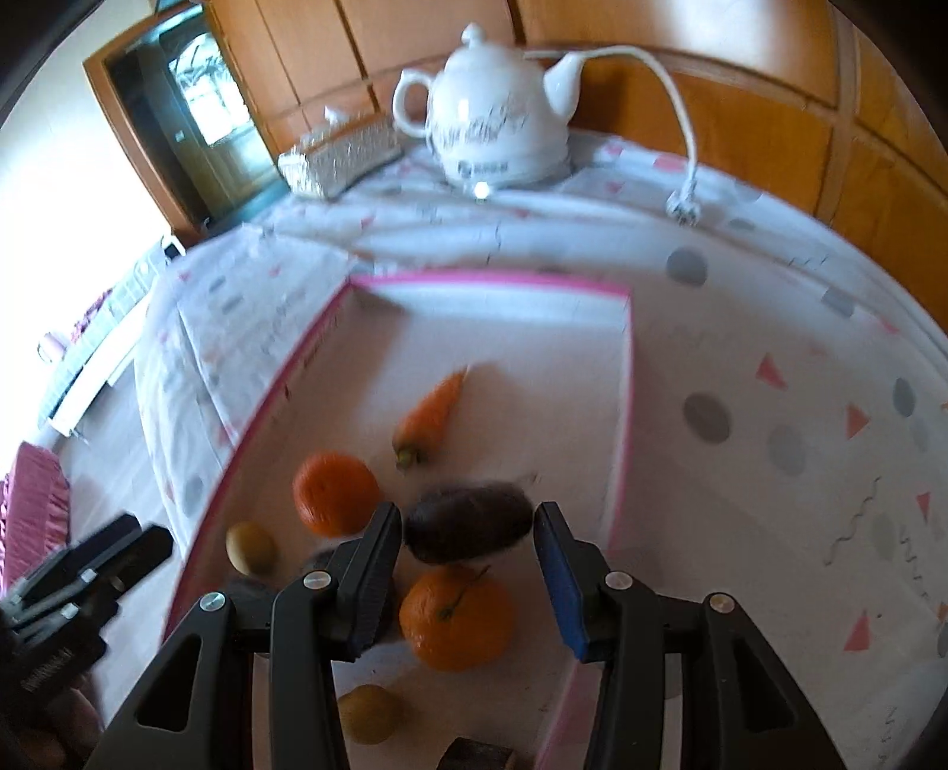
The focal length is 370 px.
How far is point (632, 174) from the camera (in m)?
0.31
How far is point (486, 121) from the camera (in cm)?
26.3
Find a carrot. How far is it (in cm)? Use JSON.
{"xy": [433, 415], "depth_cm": 17.2}
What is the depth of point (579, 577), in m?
0.08
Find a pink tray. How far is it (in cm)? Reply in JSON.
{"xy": [625, 379], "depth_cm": 14.9}
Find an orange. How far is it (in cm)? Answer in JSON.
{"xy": [457, 616], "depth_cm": 10.4}
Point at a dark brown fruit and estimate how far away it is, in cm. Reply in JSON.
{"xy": [468, 525], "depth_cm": 11.1}
